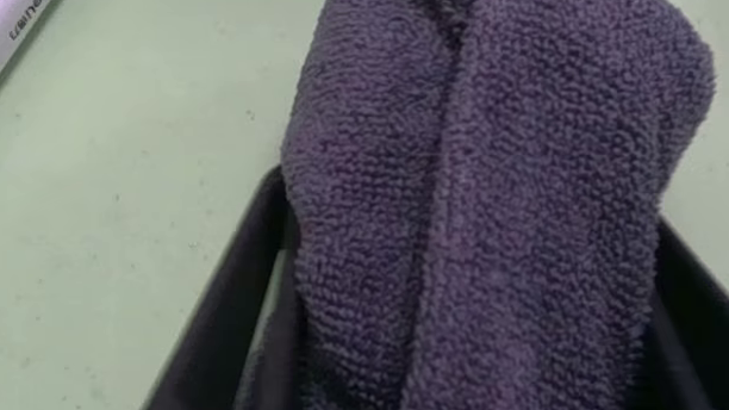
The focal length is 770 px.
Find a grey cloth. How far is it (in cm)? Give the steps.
Location: (502, 103)
Opposite edges: (298, 223), (649, 291)
Apparent size = √((649 - 298)² + (291 - 223)²) = 358 px
Actual size ≈ 4.7 cm
Distance from the camera = focal length × actual size / apparent size = 770 × 4.7 / 358 = 10.1 cm
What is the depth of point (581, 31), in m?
0.105
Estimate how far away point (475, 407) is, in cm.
8.8
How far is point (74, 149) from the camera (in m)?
0.141
